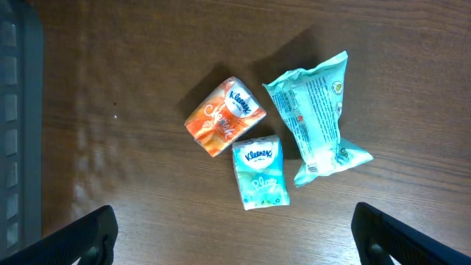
What is the lateral distance, with direction, from the gripper tips to the orange Kleenex pack seen at (229,111) in mm? Answer in a sentence.

Taken left-right from the claw, the orange Kleenex pack seen at (229,111) is located 7 millimeters left.

What's the end-effector-frame vertical offset between the gripper's line and the grey basket seen at (22,37) in mm? Answer in a sentence.

The TCP, moving up or down in the tool frame to center on the grey basket seen at (22,37), needs to go 52 millimeters up.

Is the teal Kleenex pack seen at (257,153) positioned to the left or right of the gripper in this frame? Answer in a sentence.

In the photo, the teal Kleenex pack seen at (257,153) is found to the right of the gripper.

Determine if the end effector, advanced 90 millimeters along its pointing direction, would still be short of the teal Kleenex pack seen at (257,153).

yes

Is the grey basket seen at (22,37) leftward or rightward of the gripper? Answer in a sentence.

Relative to the gripper, the grey basket seen at (22,37) is on the left.

